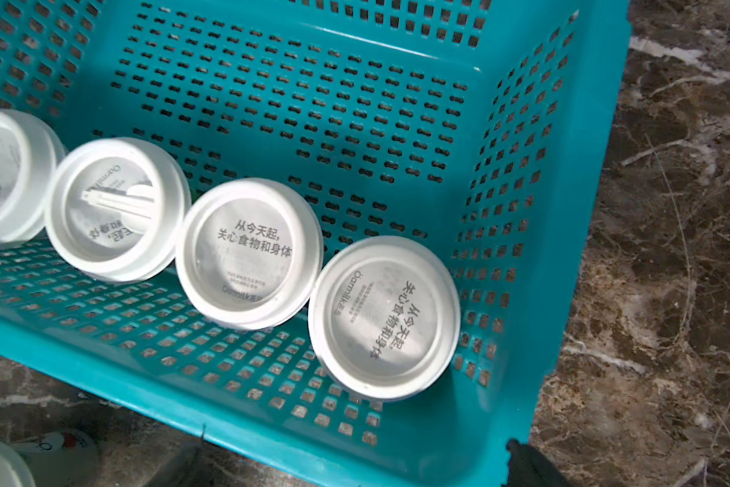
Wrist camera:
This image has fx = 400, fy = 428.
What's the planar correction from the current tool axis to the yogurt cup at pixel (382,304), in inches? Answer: 0.5 in right, then 1.0 in down.
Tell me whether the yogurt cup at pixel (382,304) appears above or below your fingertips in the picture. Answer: Above.
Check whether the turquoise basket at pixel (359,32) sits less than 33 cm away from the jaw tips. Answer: Yes.
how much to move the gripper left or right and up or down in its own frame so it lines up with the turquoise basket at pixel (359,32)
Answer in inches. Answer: 0.1 in right, then 3.0 in up.
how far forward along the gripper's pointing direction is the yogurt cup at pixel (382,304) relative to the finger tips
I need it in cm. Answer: Around 9.1 cm.
